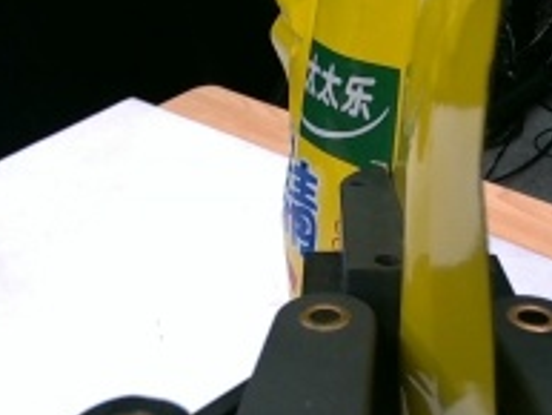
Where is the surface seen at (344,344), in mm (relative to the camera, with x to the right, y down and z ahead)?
(8, 15, 70)

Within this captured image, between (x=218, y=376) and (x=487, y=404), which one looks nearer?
(x=487, y=404)

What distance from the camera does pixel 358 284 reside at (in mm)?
86

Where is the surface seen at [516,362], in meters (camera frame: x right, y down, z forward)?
(0.026, 0.017, 0.065)

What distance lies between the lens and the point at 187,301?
39.5 centimetres

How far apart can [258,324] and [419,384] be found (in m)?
0.297

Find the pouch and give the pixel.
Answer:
(407,141)

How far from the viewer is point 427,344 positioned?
69 millimetres

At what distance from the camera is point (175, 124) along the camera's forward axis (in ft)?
1.997

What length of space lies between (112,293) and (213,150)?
0.582 ft

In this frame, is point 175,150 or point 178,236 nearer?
point 178,236

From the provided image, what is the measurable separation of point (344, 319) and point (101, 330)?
0.342m

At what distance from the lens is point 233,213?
0.465 meters

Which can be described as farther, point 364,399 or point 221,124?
point 221,124

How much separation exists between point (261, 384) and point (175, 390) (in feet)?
0.955

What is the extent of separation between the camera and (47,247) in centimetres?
47.9

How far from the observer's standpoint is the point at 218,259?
1.393 ft

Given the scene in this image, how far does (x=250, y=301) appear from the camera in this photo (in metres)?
0.383
